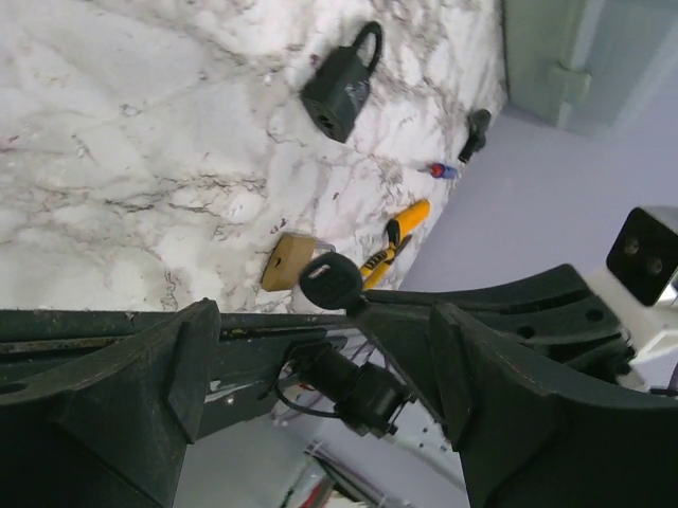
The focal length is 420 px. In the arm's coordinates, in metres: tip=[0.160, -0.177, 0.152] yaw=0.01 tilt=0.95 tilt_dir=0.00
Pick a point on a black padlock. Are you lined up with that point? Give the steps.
Black padlock: pixel (341, 85)
Going straight down, the gripper lands at: (93, 168)
Offset right in the picture ≈ 0.168 m
Offset up in the picture ≈ -0.022 m, ignoring height (the point only appears above the landing spot because of the viewpoint)
Picture right, in the arm's axes = (cos(yaw), sin(yaw)) = (cos(0.01), sin(0.01)) = (1.000, 0.010)
Picture up, in the arm's axes = (-sin(yaw), cos(yaw)) = (-0.010, 1.000)
Move = offset right × picture right + offset up × picture up = 0.168 × (1.000, 0.010) + (-0.022) × (-0.010, 1.000) = (0.168, -0.020) m
Target = tip + move = (0.160, -0.177) + (0.168, -0.020) = (0.328, -0.197) m
Distance to move = √(0.168² + (-0.020)²) = 0.169 m
Lined up (within 0.02 m)? 0.169 ≥ 0.02, so no
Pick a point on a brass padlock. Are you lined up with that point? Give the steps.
Brass padlock: pixel (288, 261)
Going straight down, the gripper lands at: (93, 168)
Offset right in the picture ≈ 0.102 m
Offset up in the picture ≈ -0.164 m
Picture right, in the arm's axes = (cos(yaw), sin(yaw)) = (cos(0.01), sin(0.01)) = (1.000, 0.010)
Picture up, in the arm's axes = (-sin(yaw), cos(yaw)) = (-0.010, 1.000)
Move = offset right × picture right + offset up × picture up = 0.102 × (1.000, 0.010) + (-0.164) × (-0.010, 1.000) = (0.104, -0.163) m
Target = tip + move = (0.160, -0.177) + (0.104, -0.163) = (0.264, -0.340) m
Distance to move = √(0.104² + (-0.163)²) = 0.193 m
Lined up (within 0.02 m)? 0.193 ≥ 0.02, so no
